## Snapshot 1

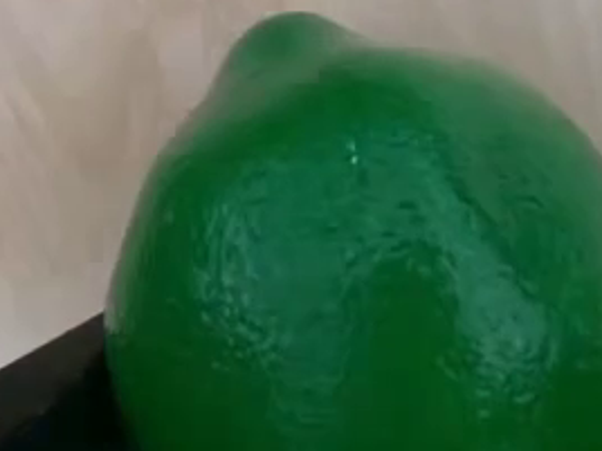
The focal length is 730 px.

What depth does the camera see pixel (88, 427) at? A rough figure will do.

~8 cm

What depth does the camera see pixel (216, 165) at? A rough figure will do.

~8 cm

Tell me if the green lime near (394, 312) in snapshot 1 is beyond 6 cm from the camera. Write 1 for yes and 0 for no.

1

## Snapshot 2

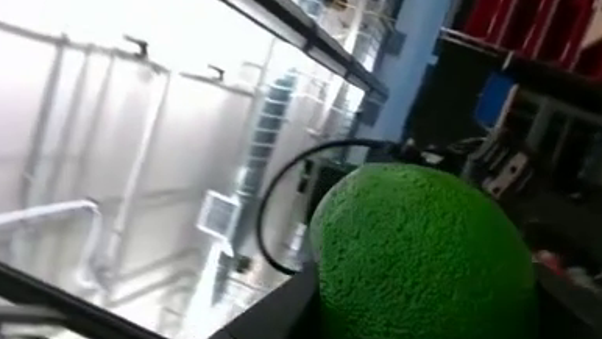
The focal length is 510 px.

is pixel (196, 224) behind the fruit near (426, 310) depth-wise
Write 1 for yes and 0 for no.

1

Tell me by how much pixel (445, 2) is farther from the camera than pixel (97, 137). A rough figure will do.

~157 cm

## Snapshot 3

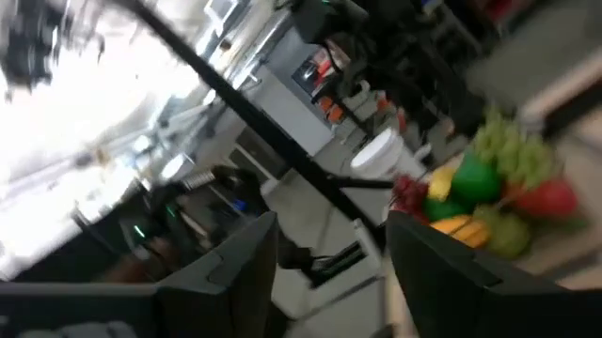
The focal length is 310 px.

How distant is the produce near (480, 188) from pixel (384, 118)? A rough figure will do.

~247 cm

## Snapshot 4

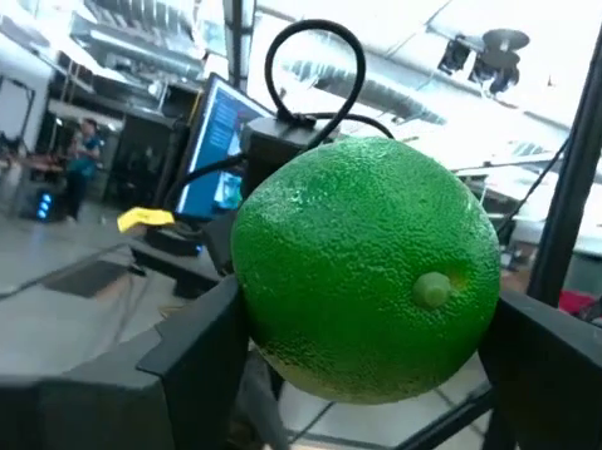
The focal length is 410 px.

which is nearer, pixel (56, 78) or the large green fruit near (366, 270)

the large green fruit near (366, 270)

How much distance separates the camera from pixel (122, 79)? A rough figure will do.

~488 cm

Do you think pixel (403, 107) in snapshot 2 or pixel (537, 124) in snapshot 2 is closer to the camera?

pixel (537, 124) in snapshot 2

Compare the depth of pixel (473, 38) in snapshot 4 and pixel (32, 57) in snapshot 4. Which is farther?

pixel (32, 57) in snapshot 4

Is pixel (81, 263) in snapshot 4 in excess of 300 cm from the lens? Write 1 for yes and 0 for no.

1

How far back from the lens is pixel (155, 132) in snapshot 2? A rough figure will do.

~338 cm

